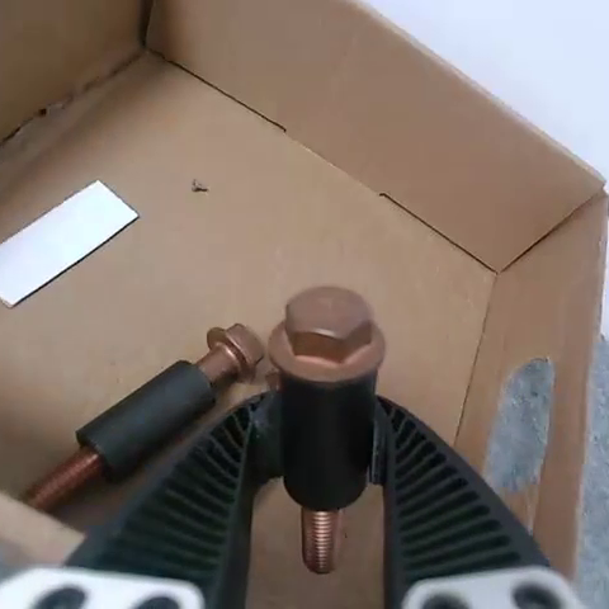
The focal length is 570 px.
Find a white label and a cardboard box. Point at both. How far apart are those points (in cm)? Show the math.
White label: pixel (52, 241), depth ≈ 17.6 cm
Cardboard box: pixel (360, 100), depth ≈ 22.2 cm
Difference across the image ≈ 11.2 cm
Depth difference = 22.2 - 17.6 = 4.6 cm
Distance = √(difference across the image² + depth difference²) = √(11.2² + 4.6²) = 12.1 cm
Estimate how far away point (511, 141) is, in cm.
21.5
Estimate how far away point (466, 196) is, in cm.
23.8
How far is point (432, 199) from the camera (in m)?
0.245
